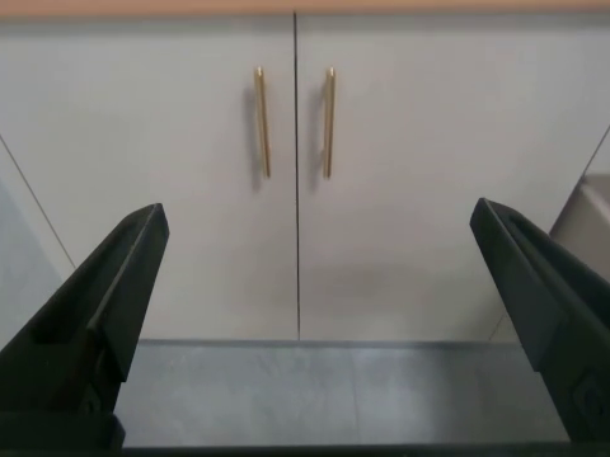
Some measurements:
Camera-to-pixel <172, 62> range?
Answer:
47.5 cm
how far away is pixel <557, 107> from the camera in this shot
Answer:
52.0 cm
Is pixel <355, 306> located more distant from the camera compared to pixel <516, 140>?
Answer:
yes
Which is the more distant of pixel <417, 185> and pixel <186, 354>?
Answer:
pixel <186, 354>
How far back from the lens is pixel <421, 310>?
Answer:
83.0 cm
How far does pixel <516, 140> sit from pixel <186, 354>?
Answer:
82.5 cm
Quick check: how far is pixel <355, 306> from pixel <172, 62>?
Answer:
55.0 cm
